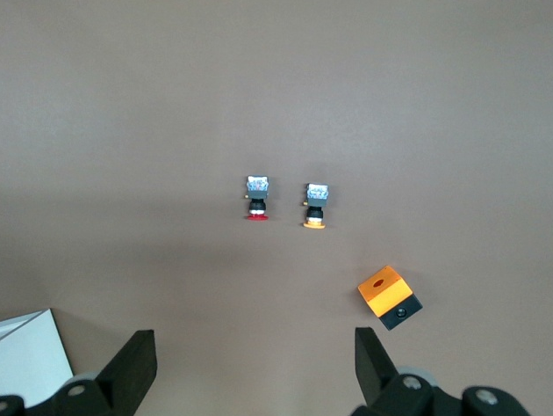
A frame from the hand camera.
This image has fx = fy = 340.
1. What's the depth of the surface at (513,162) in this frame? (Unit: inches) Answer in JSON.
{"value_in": 23.6}
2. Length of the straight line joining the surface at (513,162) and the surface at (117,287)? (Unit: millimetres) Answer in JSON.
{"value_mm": 761}
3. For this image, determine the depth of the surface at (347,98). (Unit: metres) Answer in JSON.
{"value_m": 0.588}
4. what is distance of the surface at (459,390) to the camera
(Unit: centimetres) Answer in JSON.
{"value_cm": 66.5}
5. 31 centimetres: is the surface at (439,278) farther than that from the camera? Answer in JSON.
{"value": true}
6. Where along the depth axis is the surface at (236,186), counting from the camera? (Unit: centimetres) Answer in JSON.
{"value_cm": 61.1}
